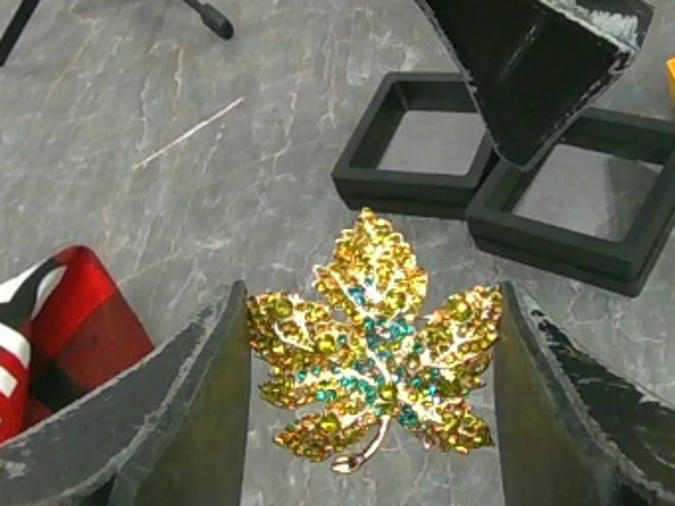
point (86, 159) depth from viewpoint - 485 mm.
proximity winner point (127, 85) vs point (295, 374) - Point (295, 374).
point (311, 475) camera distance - 311 mm.
